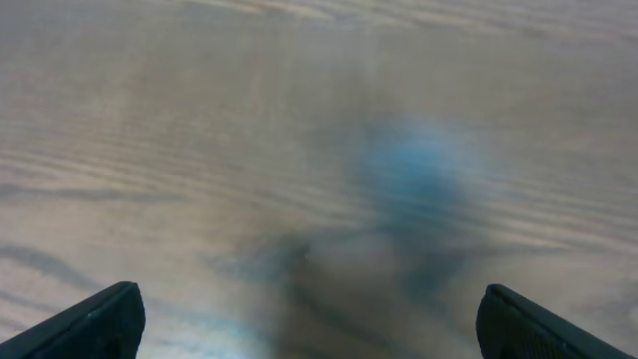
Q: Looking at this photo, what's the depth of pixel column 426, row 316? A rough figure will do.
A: 21 centimetres.
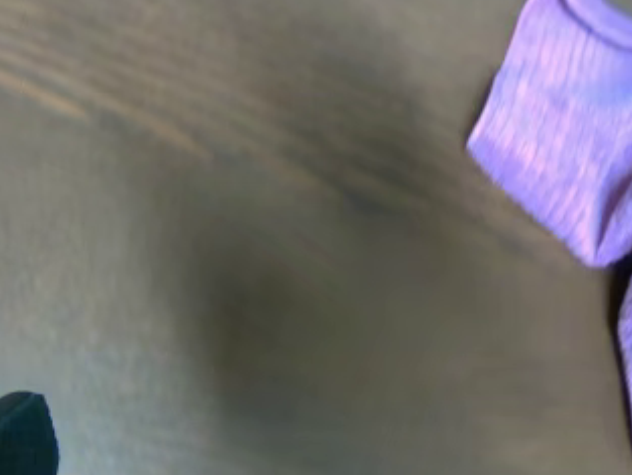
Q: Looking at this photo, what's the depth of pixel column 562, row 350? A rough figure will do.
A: 35 centimetres.
